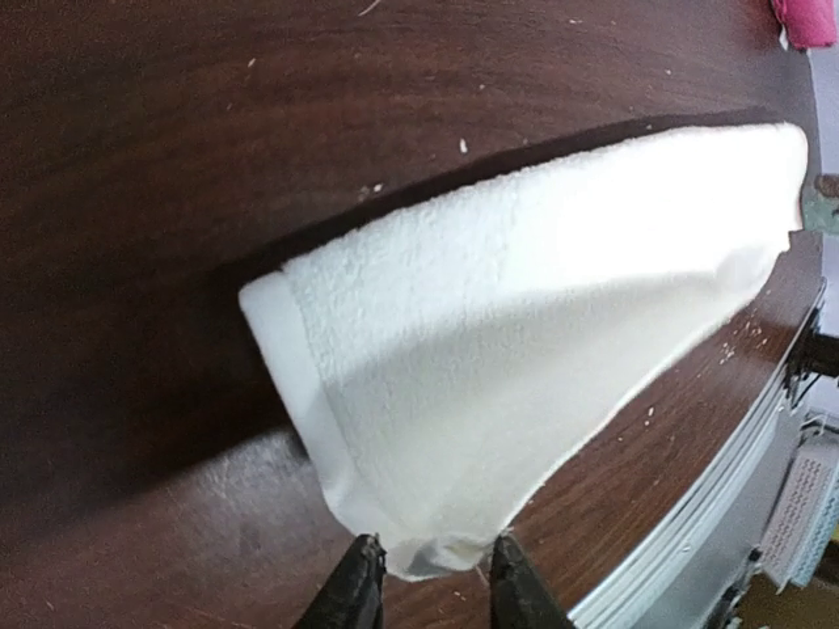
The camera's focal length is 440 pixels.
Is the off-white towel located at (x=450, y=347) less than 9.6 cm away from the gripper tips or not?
Yes
